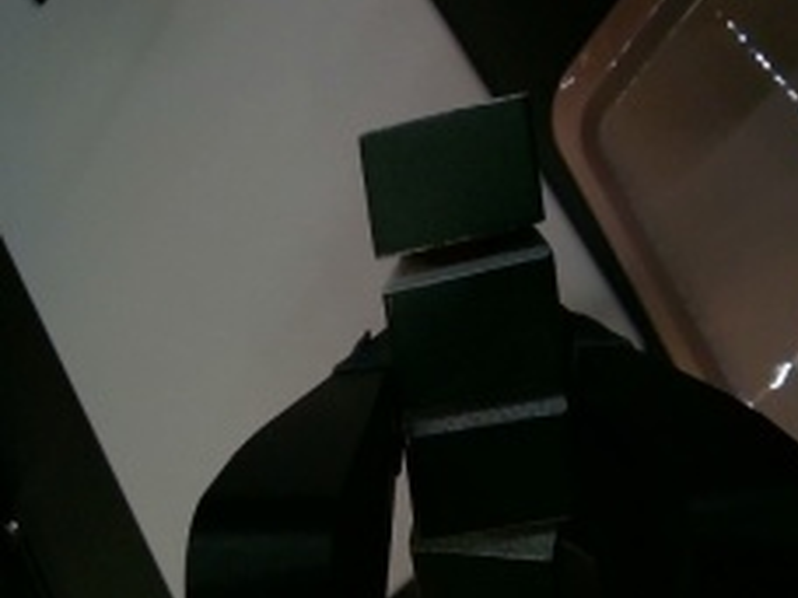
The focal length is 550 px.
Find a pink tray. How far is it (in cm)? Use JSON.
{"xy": [750, 148], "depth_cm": 20.6}
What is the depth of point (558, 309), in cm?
10.4
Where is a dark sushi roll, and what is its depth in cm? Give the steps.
Pixel: (456, 190)
Edges: (366, 193), (538, 159)
Apparent span = sqrt((538 - 366)**2 + (193 - 159)**2) = 175 px
True span ~ 3.5 cm
Distance = focal length * true span / apparent span = 550 * 3.5 / 175 = 11.0 cm
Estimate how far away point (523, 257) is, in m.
0.104
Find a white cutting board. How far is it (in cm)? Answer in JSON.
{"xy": [211, 183], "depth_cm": 29.6}
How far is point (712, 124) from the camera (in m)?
0.210
